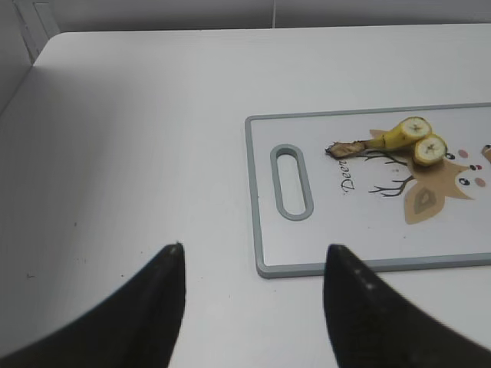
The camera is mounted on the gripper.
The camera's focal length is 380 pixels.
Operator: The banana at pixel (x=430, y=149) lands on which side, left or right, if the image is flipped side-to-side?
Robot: left
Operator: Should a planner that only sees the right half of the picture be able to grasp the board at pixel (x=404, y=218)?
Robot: yes
